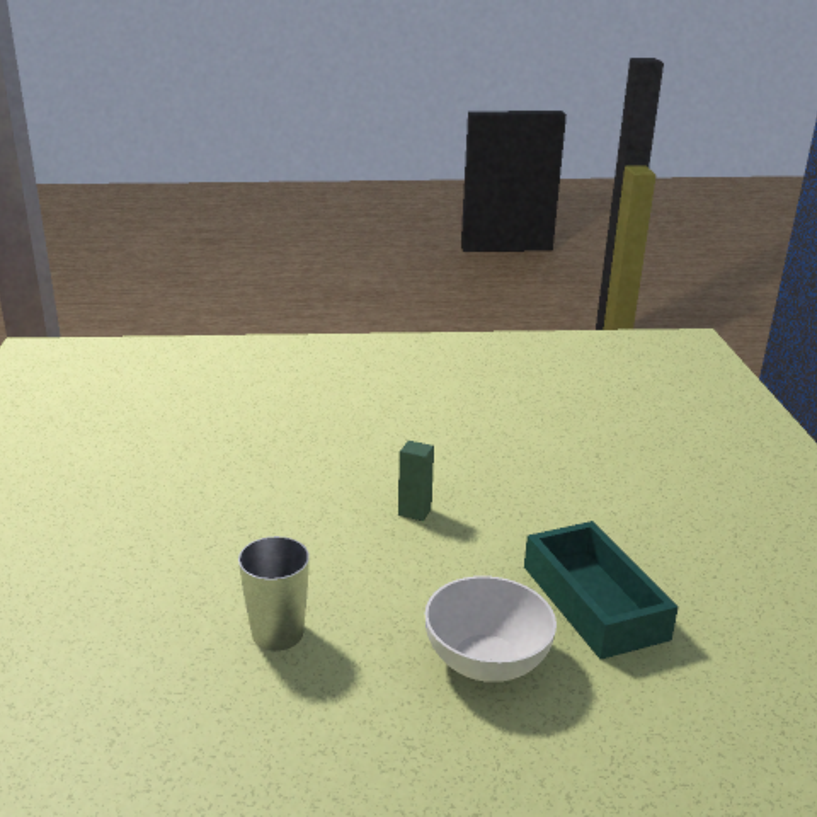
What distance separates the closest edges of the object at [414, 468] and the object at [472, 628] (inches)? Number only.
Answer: 5.9
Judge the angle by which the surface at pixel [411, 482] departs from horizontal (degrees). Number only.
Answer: 90
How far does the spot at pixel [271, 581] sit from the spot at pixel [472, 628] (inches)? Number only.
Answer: 7.2
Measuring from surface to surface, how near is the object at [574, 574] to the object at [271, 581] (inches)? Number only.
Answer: 8.5
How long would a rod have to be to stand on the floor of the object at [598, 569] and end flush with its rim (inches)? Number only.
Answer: 1.1
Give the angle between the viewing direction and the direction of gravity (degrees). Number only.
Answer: 62
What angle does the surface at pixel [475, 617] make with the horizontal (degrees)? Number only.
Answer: 47
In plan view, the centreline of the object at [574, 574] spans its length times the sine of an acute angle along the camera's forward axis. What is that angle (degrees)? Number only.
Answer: 68
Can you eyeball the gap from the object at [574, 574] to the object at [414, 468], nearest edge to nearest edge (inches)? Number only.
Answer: 4.6
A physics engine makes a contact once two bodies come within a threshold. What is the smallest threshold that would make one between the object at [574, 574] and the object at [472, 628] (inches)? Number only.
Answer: 1.4
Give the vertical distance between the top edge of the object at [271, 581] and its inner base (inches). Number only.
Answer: 3.0
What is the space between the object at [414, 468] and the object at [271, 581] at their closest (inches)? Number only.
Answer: 7.1
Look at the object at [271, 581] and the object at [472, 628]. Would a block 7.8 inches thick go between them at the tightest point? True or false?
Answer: False
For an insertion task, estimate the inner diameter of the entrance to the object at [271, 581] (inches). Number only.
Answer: 2.2
